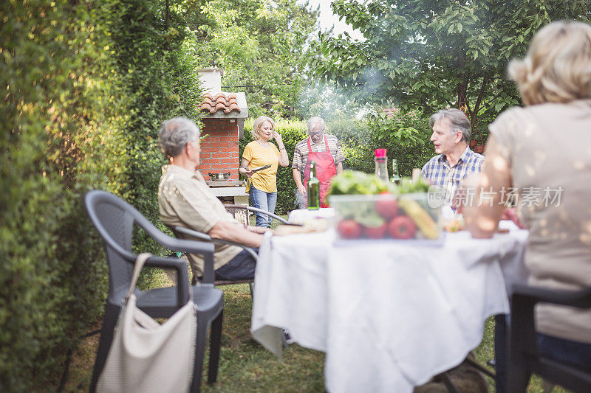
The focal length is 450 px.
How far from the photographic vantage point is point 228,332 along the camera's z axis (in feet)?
11.7

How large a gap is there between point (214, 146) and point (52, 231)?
6.87 metres

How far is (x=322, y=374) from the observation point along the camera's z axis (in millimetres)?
2783

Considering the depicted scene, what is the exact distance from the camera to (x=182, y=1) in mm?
4117

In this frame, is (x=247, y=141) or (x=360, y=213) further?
(x=247, y=141)

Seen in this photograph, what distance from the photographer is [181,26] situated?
14.1 feet

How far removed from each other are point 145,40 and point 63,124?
1461 millimetres

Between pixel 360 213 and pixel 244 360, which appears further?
pixel 244 360

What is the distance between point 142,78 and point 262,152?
3.28 m

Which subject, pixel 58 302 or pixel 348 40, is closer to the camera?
pixel 58 302

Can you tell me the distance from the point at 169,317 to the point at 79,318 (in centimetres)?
74

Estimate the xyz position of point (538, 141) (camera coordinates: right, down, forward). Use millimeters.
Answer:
(841, -189, 1543)

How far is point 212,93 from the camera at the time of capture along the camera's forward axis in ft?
35.4

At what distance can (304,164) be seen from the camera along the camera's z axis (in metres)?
6.41

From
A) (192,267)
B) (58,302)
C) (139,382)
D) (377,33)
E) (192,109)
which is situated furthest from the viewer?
(377,33)

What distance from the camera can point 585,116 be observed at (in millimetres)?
1547

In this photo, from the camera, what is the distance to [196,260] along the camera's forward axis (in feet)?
9.12

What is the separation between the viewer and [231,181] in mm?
7871

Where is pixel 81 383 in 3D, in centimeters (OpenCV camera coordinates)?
(-120, 105, 251)

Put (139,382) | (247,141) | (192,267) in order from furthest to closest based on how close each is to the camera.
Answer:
(247,141)
(192,267)
(139,382)

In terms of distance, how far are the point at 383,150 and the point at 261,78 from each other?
2085 cm

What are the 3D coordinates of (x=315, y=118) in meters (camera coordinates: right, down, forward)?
(0.29, -1.11, 6.34)

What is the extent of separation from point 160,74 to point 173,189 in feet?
5.48
